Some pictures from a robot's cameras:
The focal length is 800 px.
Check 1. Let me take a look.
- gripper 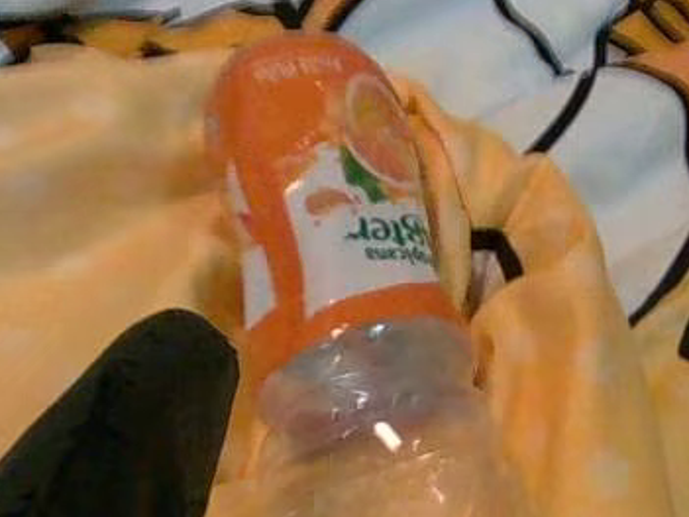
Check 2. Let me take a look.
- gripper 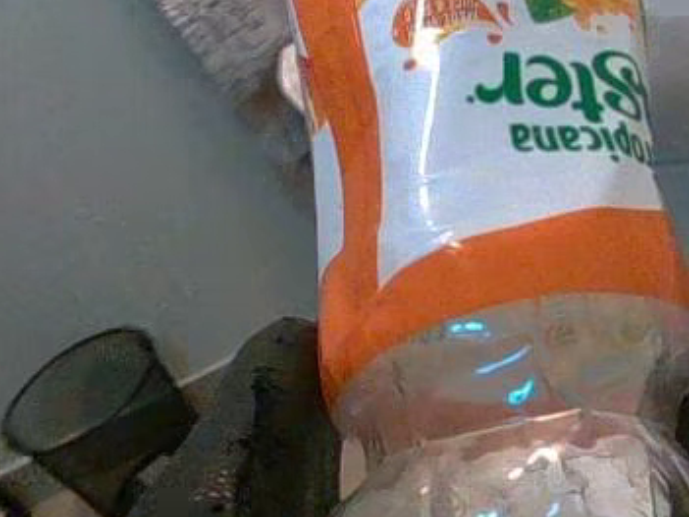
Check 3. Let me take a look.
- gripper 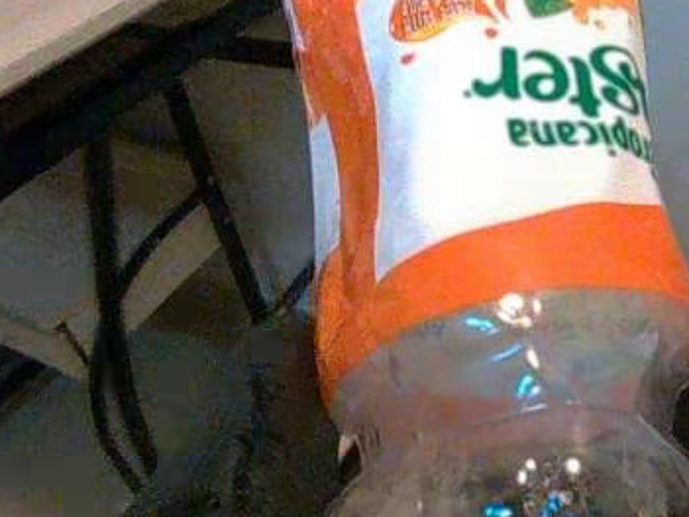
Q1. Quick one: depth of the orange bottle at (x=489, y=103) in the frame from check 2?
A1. It's roughly 78mm from the lens.

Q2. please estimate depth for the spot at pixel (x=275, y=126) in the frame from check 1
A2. 198mm, roughly.

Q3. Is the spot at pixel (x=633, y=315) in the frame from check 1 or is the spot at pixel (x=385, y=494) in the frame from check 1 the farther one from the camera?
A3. Probably the spot at pixel (x=633, y=315) in the frame from check 1.

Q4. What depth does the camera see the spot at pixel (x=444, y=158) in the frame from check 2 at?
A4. 77mm or so.

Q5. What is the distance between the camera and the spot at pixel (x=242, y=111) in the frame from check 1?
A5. It's 204mm away.

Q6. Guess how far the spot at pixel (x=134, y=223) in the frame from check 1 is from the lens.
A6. The spot at pixel (x=134, y=223) in the frame from check 1 sits about 220mm away.

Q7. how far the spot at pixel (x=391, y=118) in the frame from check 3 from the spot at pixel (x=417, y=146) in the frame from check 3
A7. The distance is about 5mm.

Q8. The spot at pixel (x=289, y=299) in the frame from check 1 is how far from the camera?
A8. 180mm.

